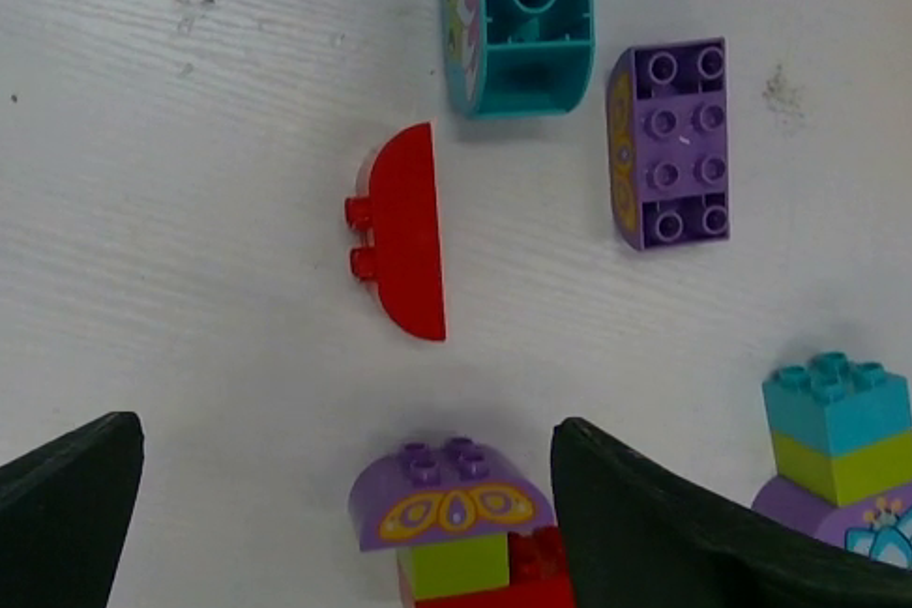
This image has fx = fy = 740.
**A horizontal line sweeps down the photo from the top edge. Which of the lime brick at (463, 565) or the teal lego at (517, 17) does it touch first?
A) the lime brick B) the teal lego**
B) the teal lego

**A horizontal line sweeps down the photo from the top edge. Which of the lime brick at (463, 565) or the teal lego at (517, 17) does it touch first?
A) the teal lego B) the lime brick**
A) the teal lego

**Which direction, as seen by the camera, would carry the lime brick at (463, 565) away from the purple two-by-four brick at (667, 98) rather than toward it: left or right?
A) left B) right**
A) left

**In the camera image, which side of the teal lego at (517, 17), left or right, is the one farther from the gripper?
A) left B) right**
B) right

